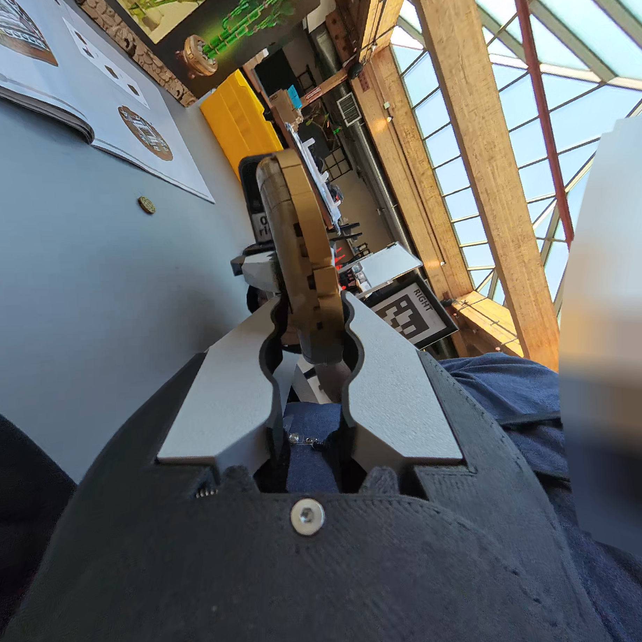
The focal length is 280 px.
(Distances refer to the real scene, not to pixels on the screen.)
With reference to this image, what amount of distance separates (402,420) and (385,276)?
10.859 ft

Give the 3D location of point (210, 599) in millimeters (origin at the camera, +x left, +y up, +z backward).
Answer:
(16, -41, -41)

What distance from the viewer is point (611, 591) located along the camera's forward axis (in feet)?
0.589

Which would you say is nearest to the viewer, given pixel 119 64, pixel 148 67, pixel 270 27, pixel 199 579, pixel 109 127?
pixel 199 579

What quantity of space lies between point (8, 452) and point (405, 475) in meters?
0.124

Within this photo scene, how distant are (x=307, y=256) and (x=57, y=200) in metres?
0.177

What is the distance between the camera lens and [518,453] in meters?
0.065

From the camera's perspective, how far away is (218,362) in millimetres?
90

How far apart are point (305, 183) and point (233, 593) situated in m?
0.107

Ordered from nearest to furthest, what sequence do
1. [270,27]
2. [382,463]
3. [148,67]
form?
1. [382,463]
2. [148,67]
3. [270,27]

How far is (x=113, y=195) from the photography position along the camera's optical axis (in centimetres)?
21.7

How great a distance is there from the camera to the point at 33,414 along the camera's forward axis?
0.115 metres

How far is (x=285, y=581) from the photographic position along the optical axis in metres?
0.043

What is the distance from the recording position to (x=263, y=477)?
0.230 metres

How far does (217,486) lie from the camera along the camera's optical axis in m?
0.065

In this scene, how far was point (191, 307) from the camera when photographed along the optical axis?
0.249m

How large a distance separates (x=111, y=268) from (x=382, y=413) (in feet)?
0.656

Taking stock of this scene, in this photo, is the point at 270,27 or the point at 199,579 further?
the point at 270,27

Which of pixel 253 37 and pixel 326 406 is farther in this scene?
pixel 253 37

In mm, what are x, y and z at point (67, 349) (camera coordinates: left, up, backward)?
(126, -14, -138)

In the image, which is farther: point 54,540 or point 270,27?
point 270,27

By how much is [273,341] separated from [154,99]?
17.69 inches

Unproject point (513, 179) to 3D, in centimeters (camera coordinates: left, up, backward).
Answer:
(-274.0, 201.3, -403.5)
